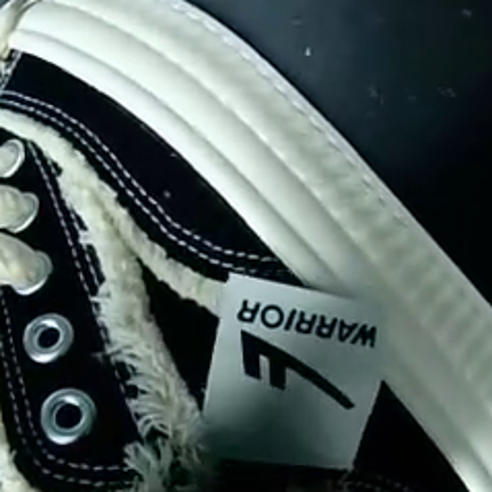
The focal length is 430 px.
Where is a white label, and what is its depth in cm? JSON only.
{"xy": [297, 357], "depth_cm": 8.0}
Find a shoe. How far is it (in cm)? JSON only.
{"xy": [141, 165], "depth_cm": 9.2}
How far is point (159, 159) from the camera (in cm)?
9.2
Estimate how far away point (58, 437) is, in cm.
7.8
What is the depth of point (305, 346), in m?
0.08
